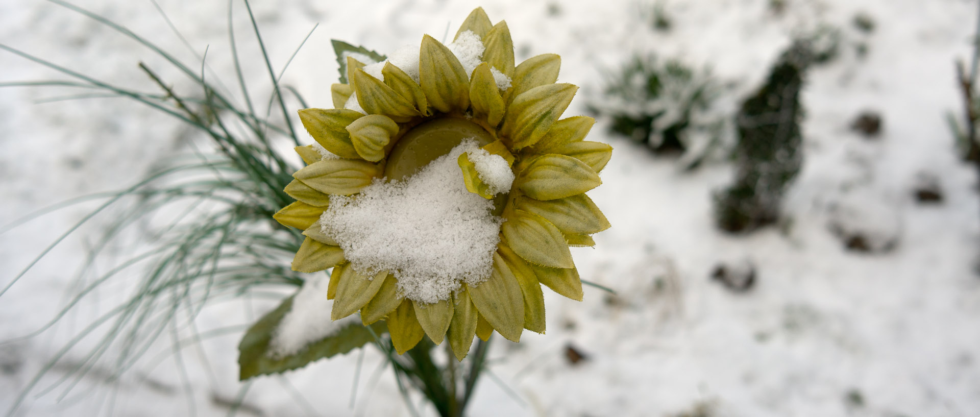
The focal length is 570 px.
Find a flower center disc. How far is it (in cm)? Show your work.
Position in the image: (430, 145)
Opposite edges: (384, 167), (478, 124)
Size in pixels = sqrt((478 - 384)**2 + (167 - 124)**2) = 103 px
True size ~ 3.4 cm
Distance from the camera = focal length * true size / size in pixels = 570 * 3.4 / 103 = 18.8 cm
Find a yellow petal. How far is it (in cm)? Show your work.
Position in the image: (501, 300)
Opposite edges: (504, 223), (512, 341)
Size in pixels = sqrt((512 - 504)**2 + (341 - 223)**2) = 118 px
True size ~ 3.6 cm
Distance from the camera = focal length * true size / size in pixels = 570 * 3.6 / 118 = 17.4 cm
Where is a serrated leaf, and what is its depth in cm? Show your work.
Position in the image: (311, 353)
Opposite edges: (238, 353), (385, 330)
Size in pixels = sqrt((385 - 238)**2 + (353 - 330)**2) = 149 px
True size ~ 5.7 cm
Distance from the camera = focal length * true size / size in pixels = 570 * 5.7 / 149 = 21.8 cm
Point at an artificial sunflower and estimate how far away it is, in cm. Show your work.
Position in the image: (437, 216)
Opposite edges: (369, 322), (540, 55)
Size in pixels = sqrt((540 - 369)**2 + (322 - 55)**2) = 317 px
True size ~ 9.8 cm
Distance from the camera = focal length * true size / size in pixels = 570 * 9.8 / 317 = 17.6 cm
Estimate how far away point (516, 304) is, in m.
0.174
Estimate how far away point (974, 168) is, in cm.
47.4
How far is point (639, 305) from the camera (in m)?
0.459
